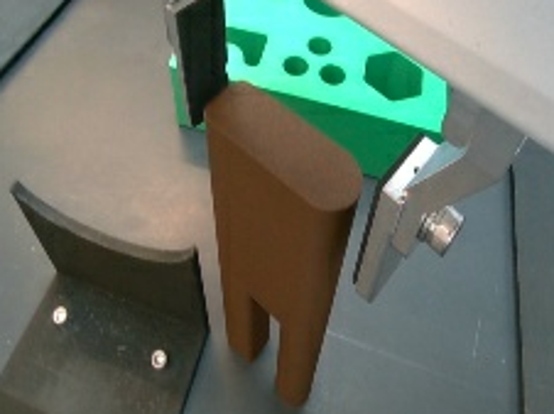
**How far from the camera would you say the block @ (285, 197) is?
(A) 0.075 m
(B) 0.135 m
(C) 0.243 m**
B

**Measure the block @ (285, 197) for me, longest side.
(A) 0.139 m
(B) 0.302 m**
A

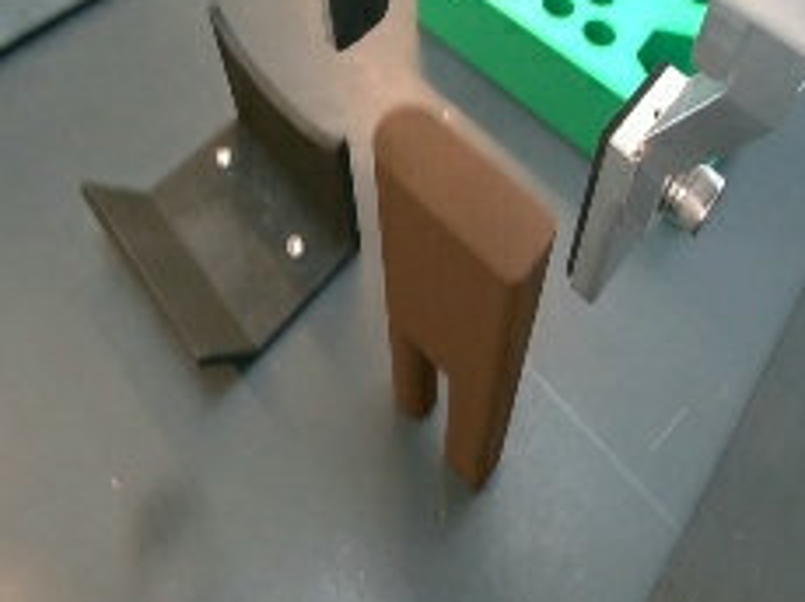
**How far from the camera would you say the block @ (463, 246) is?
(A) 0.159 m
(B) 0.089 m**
A

